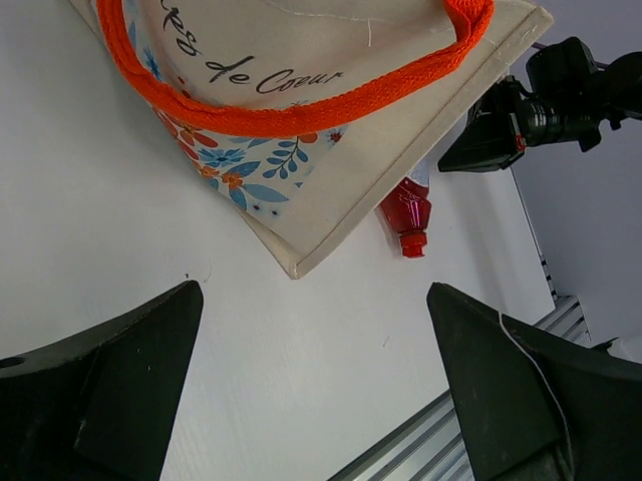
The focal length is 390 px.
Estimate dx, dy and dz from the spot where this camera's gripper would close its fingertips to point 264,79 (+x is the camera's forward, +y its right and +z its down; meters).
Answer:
(0.039, -0.026, -0.099)

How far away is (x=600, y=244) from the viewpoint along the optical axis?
70.6 centimetres

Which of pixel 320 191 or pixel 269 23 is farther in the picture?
pixel 320 191

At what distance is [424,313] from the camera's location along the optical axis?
1.554 ft

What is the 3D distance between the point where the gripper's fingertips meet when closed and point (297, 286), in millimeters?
224

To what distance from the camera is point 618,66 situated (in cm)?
41.5

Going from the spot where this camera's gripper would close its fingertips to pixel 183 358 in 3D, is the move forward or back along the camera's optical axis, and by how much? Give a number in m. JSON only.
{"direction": "back", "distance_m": 0.018}

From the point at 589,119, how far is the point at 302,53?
16.75 inches

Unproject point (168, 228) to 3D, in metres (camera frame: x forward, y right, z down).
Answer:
(0.310, -0.123, -0.012)

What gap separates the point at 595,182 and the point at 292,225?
2.070ft

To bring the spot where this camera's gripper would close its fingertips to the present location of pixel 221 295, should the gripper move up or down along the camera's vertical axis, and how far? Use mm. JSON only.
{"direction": "down", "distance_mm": 23}

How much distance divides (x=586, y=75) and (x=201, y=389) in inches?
20.22

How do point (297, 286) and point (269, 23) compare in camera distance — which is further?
point (297, 286)

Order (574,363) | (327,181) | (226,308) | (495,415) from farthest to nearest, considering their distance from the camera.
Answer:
(226,308), (327,181), (495,415), (574,363)

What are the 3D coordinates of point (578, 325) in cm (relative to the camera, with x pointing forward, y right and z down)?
(73.2, 48.4, 15.3)

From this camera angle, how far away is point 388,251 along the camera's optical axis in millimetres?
458

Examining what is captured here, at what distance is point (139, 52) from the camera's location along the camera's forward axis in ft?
0.672

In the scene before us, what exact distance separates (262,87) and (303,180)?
114mm

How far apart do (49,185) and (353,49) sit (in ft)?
0.742

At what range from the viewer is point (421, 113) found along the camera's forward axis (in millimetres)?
248

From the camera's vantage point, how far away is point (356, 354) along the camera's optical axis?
1.300ft

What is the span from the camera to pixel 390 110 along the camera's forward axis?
0.247m

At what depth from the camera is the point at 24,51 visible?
0.906 feet

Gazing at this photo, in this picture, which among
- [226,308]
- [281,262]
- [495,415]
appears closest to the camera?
[495,415]

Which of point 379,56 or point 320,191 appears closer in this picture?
point 379,56

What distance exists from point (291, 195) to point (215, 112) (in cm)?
11.5

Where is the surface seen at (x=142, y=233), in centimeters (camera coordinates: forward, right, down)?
(29.7, -13.7, -0.8)
